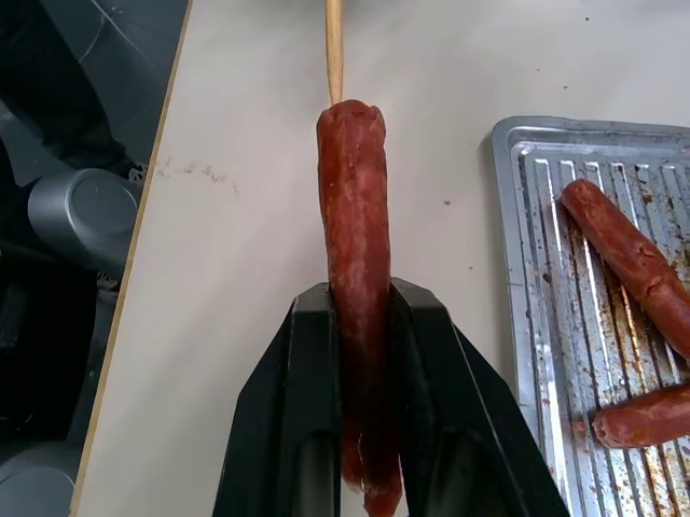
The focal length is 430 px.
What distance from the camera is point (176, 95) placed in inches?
9.94

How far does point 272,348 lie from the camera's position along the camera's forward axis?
0.244 feet

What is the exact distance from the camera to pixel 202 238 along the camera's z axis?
212 mm

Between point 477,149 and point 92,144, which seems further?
point 92,144

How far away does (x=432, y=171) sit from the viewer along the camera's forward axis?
0.23 m

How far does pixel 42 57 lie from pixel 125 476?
3.080 ft

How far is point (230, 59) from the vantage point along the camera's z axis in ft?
0.89

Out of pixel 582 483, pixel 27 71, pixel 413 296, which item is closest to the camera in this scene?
pixel 413 296

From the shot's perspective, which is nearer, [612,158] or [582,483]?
[582,483]

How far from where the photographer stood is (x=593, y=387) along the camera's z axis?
177mm

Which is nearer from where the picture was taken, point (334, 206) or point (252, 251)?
point (334, 206)

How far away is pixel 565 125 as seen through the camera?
0.22 meters

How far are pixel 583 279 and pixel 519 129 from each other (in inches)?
3.27

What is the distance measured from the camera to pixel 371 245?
0.282ft

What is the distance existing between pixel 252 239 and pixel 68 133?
945mm

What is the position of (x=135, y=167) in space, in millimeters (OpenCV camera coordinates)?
(-533, -236, 1100)

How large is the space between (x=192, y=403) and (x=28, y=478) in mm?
194

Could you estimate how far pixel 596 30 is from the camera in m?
0.27

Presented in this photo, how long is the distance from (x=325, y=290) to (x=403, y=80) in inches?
8.37

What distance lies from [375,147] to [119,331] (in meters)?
0.15

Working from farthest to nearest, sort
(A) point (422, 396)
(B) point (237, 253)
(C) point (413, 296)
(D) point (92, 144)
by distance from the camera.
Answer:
(D) point (92, 144)
(B) point (237, 253)
(C) point (413, 296)
(A) point (422, 396)

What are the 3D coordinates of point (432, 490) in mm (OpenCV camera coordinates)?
(14, 34, 61)

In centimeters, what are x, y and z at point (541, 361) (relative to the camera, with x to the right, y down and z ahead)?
(8.5, 4.4, 17.9)
